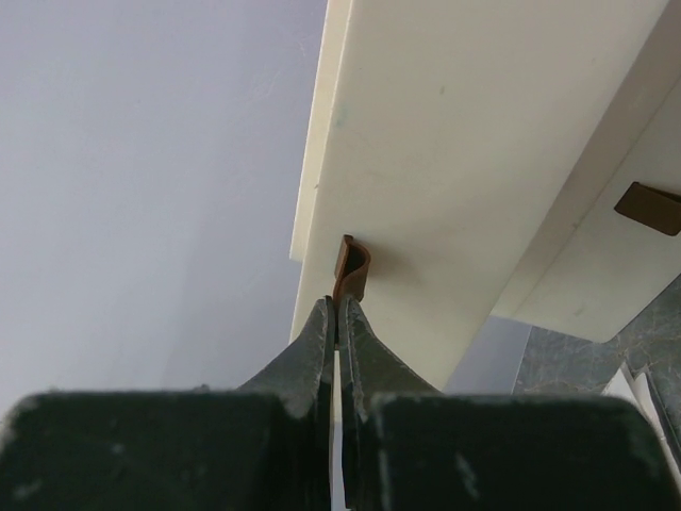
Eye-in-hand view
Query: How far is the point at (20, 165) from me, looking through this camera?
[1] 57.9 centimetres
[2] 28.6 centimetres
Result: [1]
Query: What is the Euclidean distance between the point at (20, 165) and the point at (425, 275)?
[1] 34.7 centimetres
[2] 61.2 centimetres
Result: [2]
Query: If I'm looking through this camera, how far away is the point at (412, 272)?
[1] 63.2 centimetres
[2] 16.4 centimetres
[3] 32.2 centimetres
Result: [2]
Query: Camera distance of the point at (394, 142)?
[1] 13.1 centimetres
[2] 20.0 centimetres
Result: [1]
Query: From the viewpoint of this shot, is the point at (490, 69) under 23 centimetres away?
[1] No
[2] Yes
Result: [2]
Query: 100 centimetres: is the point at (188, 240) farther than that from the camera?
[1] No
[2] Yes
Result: [1]
